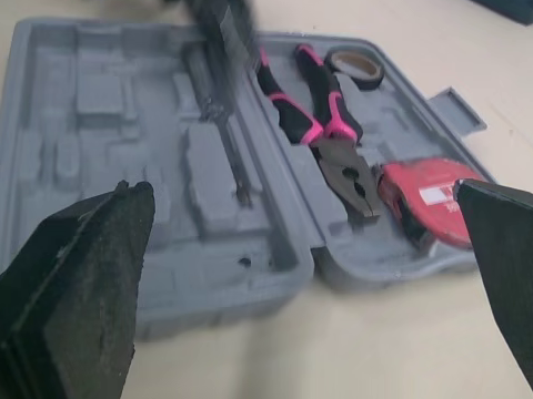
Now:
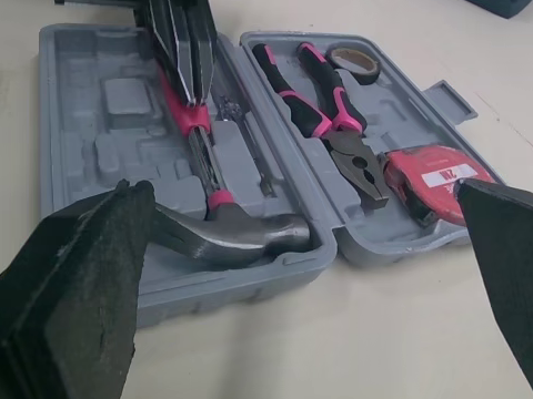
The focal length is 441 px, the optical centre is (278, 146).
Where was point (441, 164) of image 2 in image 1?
[442, 179]
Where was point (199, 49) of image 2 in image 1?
moved
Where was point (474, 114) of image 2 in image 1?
[483, 126]
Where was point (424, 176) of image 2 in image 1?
[422, 192]
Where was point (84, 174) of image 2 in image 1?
[40, 177]
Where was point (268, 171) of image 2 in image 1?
[246, 180]
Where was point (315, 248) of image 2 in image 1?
[289, 269]
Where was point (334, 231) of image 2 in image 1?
[314, 250]
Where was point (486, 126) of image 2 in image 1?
[498, 140]
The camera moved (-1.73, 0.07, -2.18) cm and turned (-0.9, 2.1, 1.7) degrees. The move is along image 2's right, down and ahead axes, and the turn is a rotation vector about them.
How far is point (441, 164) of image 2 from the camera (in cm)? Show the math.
Same point in image 1: (442, 179)
Lens distortion: small
Corrected for the turn = (442, 179) rotated by (0.9, -2.1, -1.7) degrees = (424, 167)
Disparity in x = 424 - 441 = -17 px
Pixels from centre = 424 - 278 = 146 px
Depth = (focal length × move right - pixels from centre × move ahead) / disparity = (441 × (-1.73) - 146 × (-2.18)) / (-17) = (-762.93 - (-318.28)) / (-17) = -444.65 / (-17) = 26.2 cm
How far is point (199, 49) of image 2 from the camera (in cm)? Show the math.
Same point in image 1: it moved, so can't triangulate
Depth ≈ 23.3 cm
